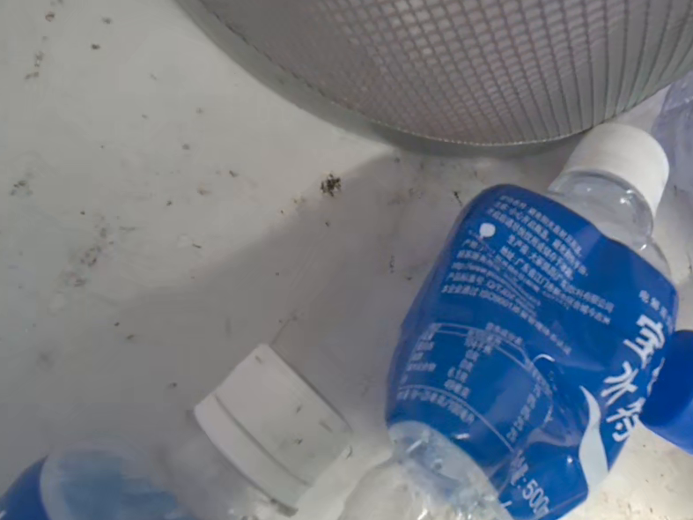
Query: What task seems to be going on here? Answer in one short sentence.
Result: It looks like empty plastic bottles are being collected or sorted, perhaps into the mesh bin.
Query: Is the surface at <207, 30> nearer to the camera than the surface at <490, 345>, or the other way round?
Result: the surface at <490, 345>
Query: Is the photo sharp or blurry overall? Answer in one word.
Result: Blurry
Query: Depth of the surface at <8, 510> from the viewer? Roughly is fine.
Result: 12 centimeters
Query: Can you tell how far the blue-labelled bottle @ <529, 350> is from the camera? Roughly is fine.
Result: 12 centimeters
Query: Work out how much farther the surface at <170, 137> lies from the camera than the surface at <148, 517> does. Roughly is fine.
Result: 6 centimeters
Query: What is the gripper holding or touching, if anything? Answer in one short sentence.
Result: No gripper can be clearly made out in view, so it can't be seen holding or touching anything.
